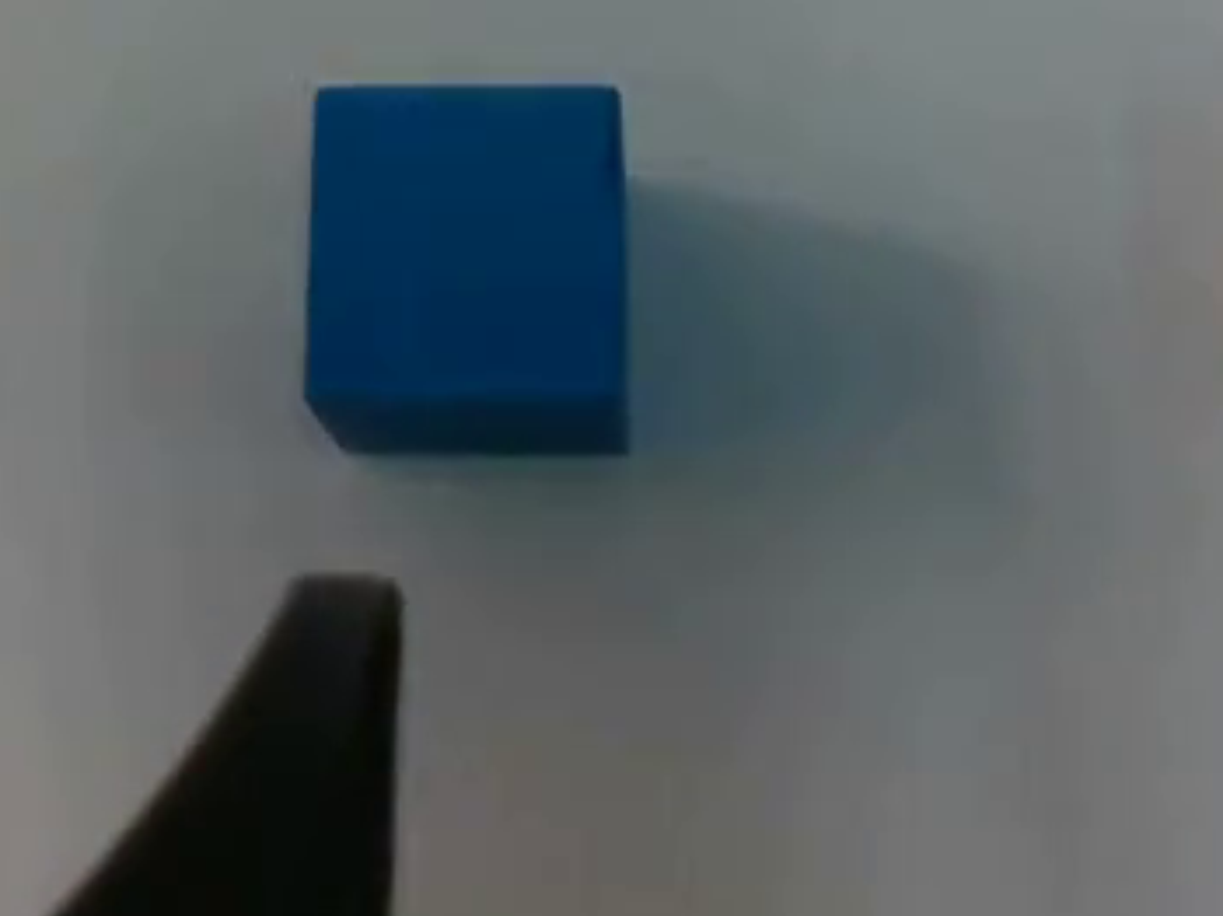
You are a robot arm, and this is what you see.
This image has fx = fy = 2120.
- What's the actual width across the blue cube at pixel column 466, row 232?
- Somewhere near 4.8 centimetres.
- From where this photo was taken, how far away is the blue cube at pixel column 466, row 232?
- 32.5 centimetres.
